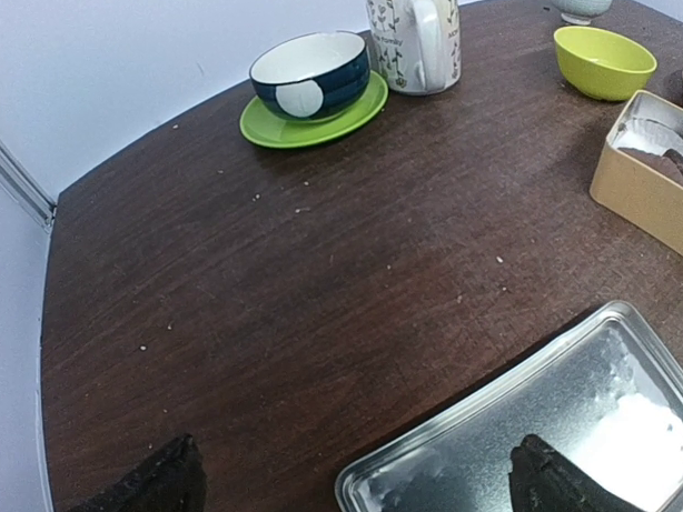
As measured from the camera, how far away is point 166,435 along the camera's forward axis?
198 millimetres

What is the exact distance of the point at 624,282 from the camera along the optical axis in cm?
19.1

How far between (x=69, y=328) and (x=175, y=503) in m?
0.280

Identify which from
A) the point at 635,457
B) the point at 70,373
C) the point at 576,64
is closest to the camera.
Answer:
the point at 635,457

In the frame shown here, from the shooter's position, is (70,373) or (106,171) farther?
(106,171)

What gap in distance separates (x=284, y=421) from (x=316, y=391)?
0.082 ft

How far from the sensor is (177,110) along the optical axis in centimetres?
47.7

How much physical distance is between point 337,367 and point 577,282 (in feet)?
0.512

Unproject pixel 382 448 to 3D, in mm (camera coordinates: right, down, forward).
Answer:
(19, 94, 165)

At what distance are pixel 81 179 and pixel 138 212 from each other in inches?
7.72

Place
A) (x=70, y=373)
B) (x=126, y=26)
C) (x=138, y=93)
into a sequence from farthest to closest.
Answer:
(x=138, y=93) → (x=126, y=26) → (x=70, y=373)

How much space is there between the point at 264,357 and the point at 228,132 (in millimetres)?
271

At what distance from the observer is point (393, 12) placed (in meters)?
0.279

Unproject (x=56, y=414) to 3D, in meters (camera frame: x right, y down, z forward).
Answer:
(-0.231, 0.125, 0.222)

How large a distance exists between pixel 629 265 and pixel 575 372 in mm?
89

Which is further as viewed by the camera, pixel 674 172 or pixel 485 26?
pixel 485 26

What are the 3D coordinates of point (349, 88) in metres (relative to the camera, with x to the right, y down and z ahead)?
(0.006, -0.144, 0.300)

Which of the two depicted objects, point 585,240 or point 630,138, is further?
point 630,138

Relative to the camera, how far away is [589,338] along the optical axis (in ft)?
0.578

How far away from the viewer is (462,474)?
15.4 centimetres

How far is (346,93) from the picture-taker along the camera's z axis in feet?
0.990

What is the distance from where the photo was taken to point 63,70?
357mm

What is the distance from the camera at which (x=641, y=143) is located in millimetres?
246
